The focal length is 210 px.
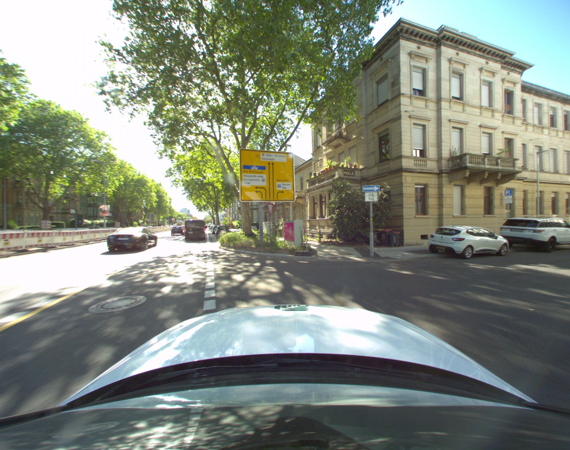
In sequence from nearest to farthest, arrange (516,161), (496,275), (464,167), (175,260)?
(496,275)
(175,260)
(464,167)
(516,161)

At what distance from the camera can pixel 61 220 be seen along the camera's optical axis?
5171 cm

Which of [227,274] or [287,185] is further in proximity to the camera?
[287,185]

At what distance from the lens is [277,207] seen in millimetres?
36383

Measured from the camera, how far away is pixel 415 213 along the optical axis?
1372 centimetres

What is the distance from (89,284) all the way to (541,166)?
102 feet

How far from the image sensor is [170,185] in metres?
43.4

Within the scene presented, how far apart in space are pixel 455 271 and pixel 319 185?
12.7m

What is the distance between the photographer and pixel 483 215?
15208mm

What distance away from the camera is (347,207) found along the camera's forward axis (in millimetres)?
14064

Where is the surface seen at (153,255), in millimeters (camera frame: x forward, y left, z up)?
(10795, 6872, -1604)

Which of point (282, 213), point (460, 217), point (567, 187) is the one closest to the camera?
point (460, 217)

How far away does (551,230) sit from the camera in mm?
11395

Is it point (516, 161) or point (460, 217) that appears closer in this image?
point (460, 217)

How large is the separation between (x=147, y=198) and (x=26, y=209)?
27272 millimetres

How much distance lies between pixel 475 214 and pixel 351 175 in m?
8.83

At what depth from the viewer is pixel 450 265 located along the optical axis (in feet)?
26.6

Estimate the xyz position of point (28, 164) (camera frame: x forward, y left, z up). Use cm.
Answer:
(2774, 3390, 760)

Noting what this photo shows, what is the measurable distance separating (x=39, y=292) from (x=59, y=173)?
37.3 metres

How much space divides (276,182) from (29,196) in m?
55.6

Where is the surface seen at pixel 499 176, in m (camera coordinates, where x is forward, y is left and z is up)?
(14.14, -13.95, 3.11)

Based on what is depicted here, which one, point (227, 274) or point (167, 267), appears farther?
point (167, 267)

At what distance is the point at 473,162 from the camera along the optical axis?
13.5 metres
